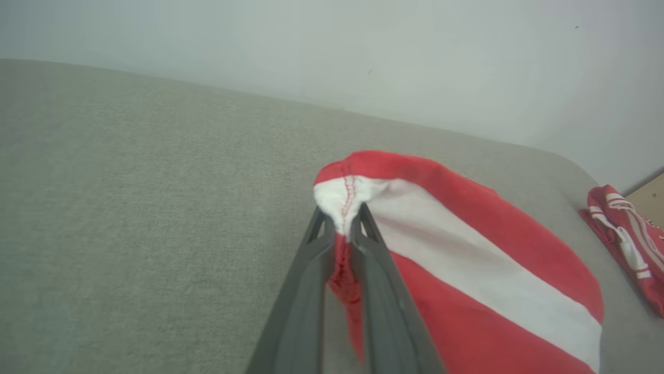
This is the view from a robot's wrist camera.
The distance from the camera to the spot at pixel (x=320, y=161) exceeds that to the spot at pixel (x=342, y=322) by 95 mm.
The spot at pixel (x=241, y=206) has a depth from the camera of 204 mm.
From the viewpoint of this photo, the spot at pixel (x=579, y=199) is 387 mm away.
